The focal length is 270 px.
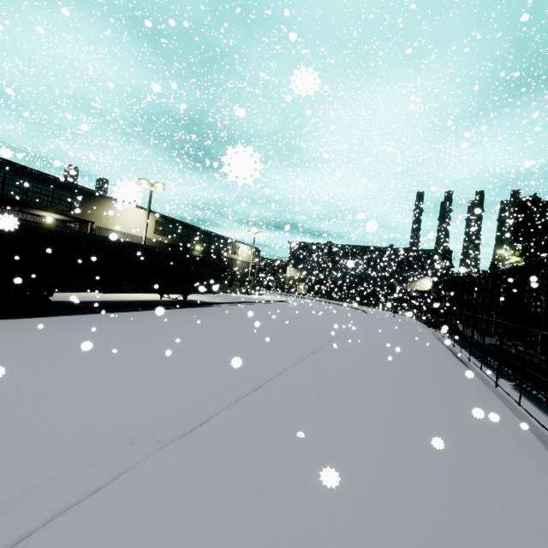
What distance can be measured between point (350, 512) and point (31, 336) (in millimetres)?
10361

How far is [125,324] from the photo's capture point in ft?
39.8

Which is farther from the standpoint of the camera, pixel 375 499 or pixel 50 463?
pixel 50 463

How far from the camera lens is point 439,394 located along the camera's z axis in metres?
7.50

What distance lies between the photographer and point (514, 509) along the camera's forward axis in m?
3.47

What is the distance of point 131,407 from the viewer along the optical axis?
526cm

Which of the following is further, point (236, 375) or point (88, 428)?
point (236, 375)

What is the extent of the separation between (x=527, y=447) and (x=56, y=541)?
26.9 feet

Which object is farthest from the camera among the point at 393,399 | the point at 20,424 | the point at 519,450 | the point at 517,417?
the point at 517,417

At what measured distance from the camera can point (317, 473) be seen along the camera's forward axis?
12.0 ft

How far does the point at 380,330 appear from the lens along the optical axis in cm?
1798

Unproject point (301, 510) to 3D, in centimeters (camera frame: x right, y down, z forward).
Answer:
(31, 262, 303)

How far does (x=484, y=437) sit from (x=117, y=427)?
6715 millimetres

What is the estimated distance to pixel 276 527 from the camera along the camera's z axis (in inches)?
110

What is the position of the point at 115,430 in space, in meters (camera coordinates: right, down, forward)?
(-2.59, 2.55, 4.46)

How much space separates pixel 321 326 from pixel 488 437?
1408 cm

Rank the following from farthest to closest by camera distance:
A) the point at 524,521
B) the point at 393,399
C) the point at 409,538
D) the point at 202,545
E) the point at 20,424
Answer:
1. the point at 393,399
2. the point at 20,424
3. the point at 524,521
4. the point at 409,538
5. the point at 202,545

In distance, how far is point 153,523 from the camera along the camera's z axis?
265cm

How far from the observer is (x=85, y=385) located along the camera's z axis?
591 cm

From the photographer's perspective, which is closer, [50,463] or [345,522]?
[345,522]

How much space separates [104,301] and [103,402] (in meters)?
12.9

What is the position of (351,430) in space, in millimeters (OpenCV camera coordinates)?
(1392, 2807, 4922)

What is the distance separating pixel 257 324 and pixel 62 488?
5434 millimetres
